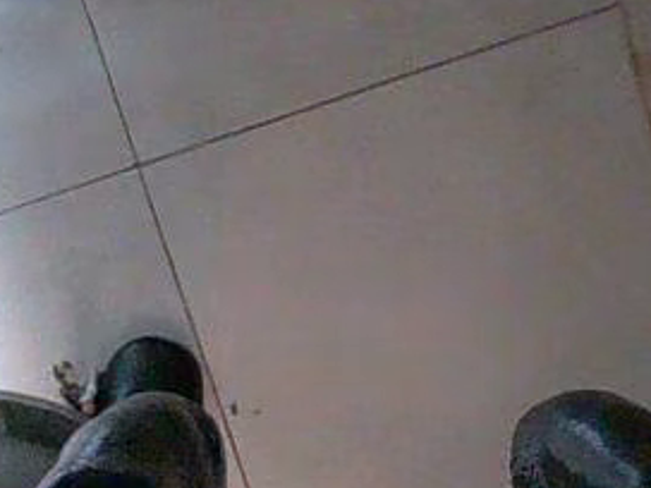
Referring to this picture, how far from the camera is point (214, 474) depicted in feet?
0.323

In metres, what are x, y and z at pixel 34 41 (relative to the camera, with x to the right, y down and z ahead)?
(-0.182, -0.125, 0.621)

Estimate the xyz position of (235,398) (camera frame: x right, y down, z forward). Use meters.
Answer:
(-0.058, 0.102, 0.625)

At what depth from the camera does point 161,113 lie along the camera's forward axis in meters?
0.626

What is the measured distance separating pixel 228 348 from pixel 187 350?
0.026 m

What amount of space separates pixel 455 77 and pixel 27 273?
0.989 ft

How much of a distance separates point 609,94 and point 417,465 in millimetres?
272

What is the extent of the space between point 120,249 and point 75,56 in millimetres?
124

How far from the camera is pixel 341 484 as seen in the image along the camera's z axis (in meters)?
0.629

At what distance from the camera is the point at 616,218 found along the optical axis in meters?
0.643

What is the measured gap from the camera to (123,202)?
2.045ft

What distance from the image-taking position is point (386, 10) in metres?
0.636

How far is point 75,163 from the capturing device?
62.2 centimetres

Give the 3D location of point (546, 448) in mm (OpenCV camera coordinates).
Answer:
(21, 20, 93)

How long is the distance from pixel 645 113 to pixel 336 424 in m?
0.286

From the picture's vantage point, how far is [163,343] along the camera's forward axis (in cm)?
61.7

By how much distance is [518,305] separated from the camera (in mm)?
637

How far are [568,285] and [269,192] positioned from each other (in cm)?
20.5
